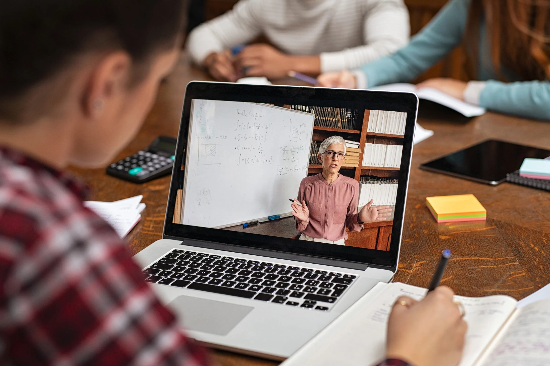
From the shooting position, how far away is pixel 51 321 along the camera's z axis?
0.94 ft

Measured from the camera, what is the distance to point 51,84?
0.34 m

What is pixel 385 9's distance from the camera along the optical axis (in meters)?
2.03

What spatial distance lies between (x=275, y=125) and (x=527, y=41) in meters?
0.96

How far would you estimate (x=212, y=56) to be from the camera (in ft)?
6.15

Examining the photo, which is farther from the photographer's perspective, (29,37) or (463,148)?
(463,148)

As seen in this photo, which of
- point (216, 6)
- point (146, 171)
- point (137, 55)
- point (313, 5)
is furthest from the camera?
point (216, 6)

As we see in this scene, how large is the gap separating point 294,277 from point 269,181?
0.14 m

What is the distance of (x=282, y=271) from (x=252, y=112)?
0.75 ft

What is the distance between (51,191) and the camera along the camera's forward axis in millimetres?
322

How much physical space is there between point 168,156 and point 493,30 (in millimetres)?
966

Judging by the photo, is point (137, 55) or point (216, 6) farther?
point (216, 6)

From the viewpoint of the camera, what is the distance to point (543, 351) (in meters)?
0.48

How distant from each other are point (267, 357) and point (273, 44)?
1.96 metres

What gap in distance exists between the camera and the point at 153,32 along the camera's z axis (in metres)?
0.38

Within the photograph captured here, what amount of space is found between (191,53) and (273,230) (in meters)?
1.46

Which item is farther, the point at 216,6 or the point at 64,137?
the point at 216,6

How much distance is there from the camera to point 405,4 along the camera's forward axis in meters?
3.03

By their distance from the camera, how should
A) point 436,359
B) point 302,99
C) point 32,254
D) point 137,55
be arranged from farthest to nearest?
point 302,99 → point 436,359 → point 137,55 → point 32,254

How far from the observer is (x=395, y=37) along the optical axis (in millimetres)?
1958

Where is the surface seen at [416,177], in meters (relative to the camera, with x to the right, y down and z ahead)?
(0.27, -0.01, 1.01)

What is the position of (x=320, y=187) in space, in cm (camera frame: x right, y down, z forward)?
(6, 1, 68)

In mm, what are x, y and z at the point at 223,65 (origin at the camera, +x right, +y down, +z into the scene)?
(-178, -403, 1792)
